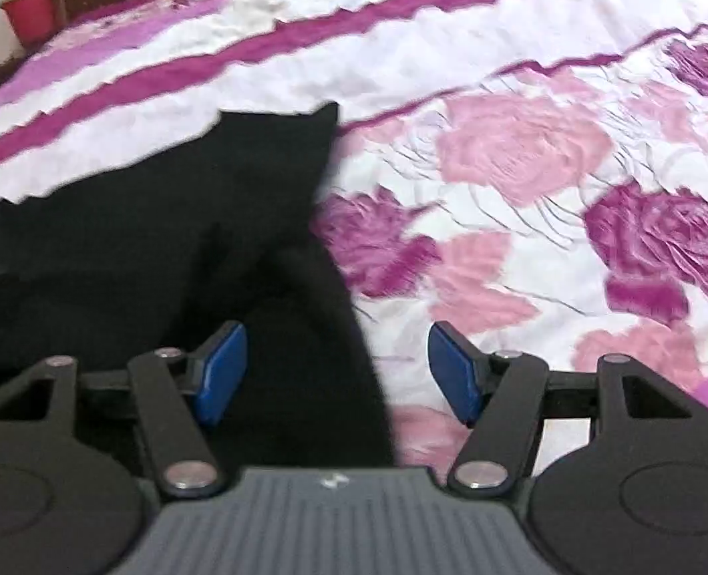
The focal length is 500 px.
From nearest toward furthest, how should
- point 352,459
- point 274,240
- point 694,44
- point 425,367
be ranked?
point 352,459 < point 425,367 < point 274,240 < point 694,44

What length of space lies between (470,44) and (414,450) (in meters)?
0.373

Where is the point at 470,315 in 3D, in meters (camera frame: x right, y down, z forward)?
(0.050, 0.013, 0.209)

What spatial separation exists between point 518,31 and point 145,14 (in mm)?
1277

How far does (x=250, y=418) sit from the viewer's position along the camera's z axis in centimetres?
19.0

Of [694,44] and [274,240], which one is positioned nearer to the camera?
[274,240]

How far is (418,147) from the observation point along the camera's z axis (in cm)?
30.4

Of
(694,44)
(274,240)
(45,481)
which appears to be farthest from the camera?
(694,44)

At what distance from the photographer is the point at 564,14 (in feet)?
1.397

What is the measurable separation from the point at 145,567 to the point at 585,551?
1.83 inches

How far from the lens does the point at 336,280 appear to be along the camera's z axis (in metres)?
0.231

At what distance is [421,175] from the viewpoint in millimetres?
285

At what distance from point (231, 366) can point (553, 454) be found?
0.110 meters

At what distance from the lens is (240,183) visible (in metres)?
0.316

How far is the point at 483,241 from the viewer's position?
238mm

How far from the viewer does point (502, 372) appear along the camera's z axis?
9.9 cm

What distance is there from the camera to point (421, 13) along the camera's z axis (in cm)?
48.3

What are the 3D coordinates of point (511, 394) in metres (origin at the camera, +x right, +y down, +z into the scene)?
(0.027, 0.019, 0.083)

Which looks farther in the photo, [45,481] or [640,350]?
[640,350]

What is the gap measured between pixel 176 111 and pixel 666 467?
49.3 centimetres

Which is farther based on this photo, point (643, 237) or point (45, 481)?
point (643, 237)

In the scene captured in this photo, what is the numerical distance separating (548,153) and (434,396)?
17.1 centimetres

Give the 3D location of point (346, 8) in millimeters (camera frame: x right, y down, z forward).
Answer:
(-8, -398, 634)
